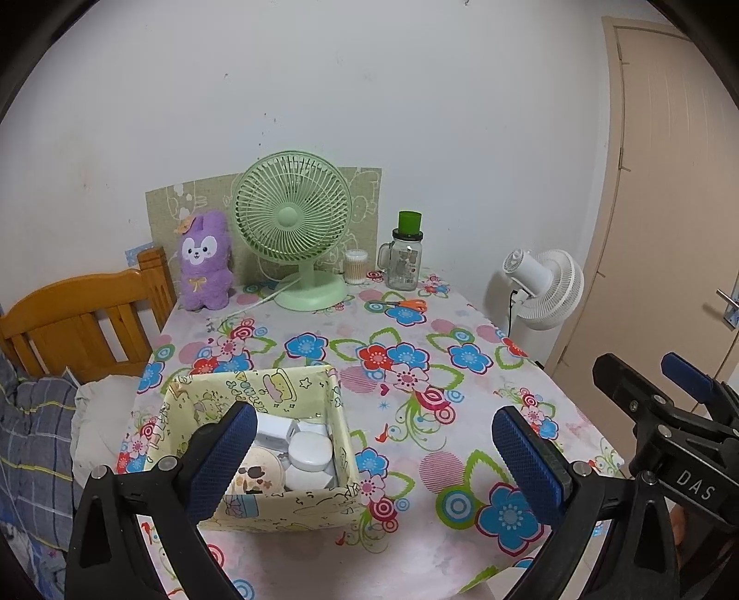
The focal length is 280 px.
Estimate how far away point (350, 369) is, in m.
0.45
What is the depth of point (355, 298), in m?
0.65
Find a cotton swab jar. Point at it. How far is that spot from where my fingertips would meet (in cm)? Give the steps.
Where the fingertips would meet: at (371, 396), depth ≈ 13.1 cm
Cotton swab jar: at (355, 259), depth ≈ 67.9 cm
Forward = object depth - fingertip depth = 67.9 - 13.1 = 54.8 cm
Right of the fingertips ≈ -4.1 cm
Down from the fingertips ≈ -18.9 cm
Distance = sqrt(forward^2 + right^2 + down^2) = sqrt(54.8^2 + (-4.1)^2 + (-18.9)^2) = 58.1 cm
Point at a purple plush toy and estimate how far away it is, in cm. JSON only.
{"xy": [206, 280], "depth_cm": 54.1}
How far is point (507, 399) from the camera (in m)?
0.40
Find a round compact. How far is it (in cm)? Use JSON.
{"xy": [311, 451], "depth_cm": 26.8}
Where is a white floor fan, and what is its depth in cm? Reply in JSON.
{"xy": [550, 278], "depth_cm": 77.6}
